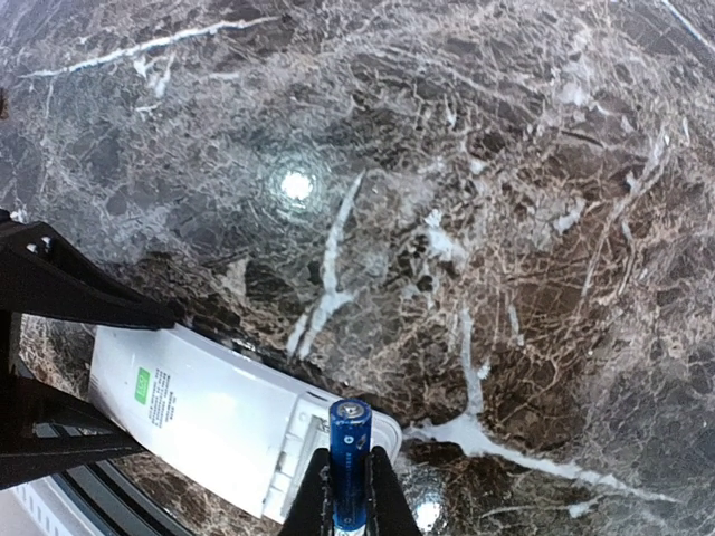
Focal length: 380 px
Pushing the blue battery seen at (351, 415) to the green ECO sticker seen at (142, 379) moves it, in depth from the camera, farther
The green ECO sticker seen at (142, 379) is, relative to the gripper in this image, on the left.
For the green ECO sticker seen at (142, 379) to get to the blue battery seen at (351, 415), it must be dragged across the image to the right.
